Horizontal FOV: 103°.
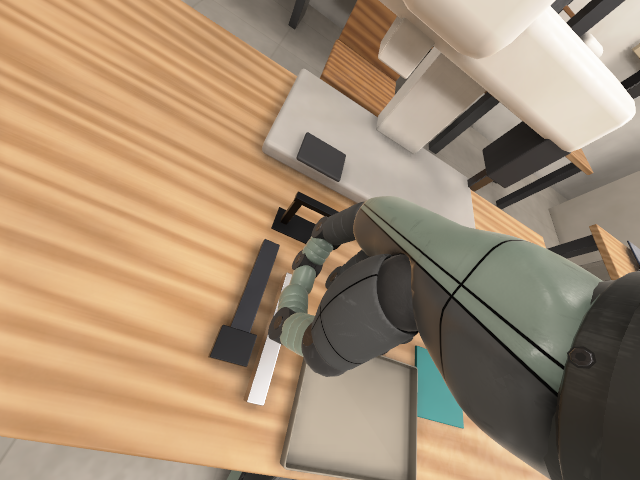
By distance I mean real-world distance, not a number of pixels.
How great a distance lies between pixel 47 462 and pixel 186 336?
855 millimetres

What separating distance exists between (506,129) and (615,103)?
11.402ft

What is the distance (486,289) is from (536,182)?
3208 mm

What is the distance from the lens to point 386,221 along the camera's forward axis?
115 mm

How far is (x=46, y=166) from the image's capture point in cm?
41.2

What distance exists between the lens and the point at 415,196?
766 millimetres

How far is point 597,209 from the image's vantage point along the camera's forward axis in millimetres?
2939

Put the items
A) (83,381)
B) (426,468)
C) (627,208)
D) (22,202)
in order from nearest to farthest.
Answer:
(83,381), (22,202), (426,468), (627,208)

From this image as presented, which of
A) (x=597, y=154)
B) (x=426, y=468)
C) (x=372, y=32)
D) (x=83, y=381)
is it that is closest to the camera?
(x=83, y=381)

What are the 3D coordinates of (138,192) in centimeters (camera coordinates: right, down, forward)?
(-32.6, -8.5, 46.0)

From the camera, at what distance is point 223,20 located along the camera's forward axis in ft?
6.31

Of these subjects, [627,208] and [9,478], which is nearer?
[9,478]

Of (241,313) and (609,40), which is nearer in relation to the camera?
(241,313)

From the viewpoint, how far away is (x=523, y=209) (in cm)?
305.2

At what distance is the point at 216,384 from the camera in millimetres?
400

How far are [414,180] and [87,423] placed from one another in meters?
0.86

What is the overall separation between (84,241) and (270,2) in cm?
288.9

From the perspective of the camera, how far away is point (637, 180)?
2731 mm

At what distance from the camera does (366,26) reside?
4.771ft

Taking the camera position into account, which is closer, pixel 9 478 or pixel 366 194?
pixel 366 194

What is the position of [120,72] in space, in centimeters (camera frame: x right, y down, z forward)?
(-41.9, -35.1, 53.8)

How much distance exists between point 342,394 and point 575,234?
3.94 m

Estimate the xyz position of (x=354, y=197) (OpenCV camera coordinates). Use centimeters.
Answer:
(9.1, -11.2, 67.8)
